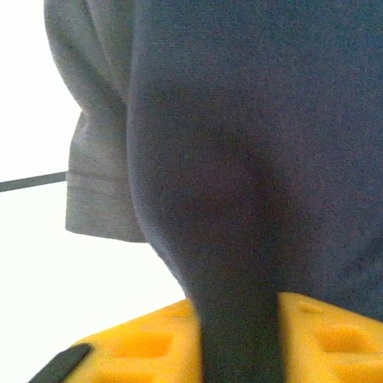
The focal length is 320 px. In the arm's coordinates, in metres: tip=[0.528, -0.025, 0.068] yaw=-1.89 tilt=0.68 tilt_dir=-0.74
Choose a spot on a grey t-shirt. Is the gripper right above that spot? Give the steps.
Grey t-shirt: at (93, 184)
Going straight down, the gripper lands at: (243, 311)
Offset right in the picture ≈ -0.047 m
Offset up in the picture ≈ 0.042 m
Picture right, in the arm's axes = (cos(yaw), sin(yaw)) = (cos(-1.89), sin(-1.89)) = (-0.314, -0.949)
Picture up, in the arm's axes = (-sin(yaw), cos(yaw)) = (0.949, -0.314)
Move = offset right × picture right + offset up × picture up = -0.047 × (-0.314, -0.949) + 0.042 × (0.949, -0.314) = (0.055, 0.031) m
New position = tip + move = (0.528, -0.025) + (0.055, 0.031) = (0.583, 0.006) m
Length of the move = √(0.055² + 0.031²) = 0.063 m
Lined up (within 0.02 m)? 0.063 ≥ 0.02, so no
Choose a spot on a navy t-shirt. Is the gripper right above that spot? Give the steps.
Navy t-shirt: at (340, 119)
Going straight down, the gripper lands at: (243, 311)
Offset right in the picture ≈ 0.031 m
Offset up in the picture ≈ 0.057 m
Picture right, in the arm's axes = (cos(yaw), sin(yaw)) = (cos(-1.89), sin(-1.89)) = (-0.314, -0.949)
Picture up, in the arm's axes = (-sin(yaw), cos(yaw)) = (0.949, -0.314)
Move = offset right × picture right + offset up × picture up = 0.031 × (-0.314, -0.949) + 0.057 × (0.949, -0.314) = (0.044, -0.047) m
New position = tip + move = (0.528, -0.025) + (0.044, -0.047) = (0.572, -0.072) m
Length of the move = √(0.044² + (-0.047)²) = 0.064 m
Lined up (within 0.02 m)? 0.064 ≥ 0.02, so no
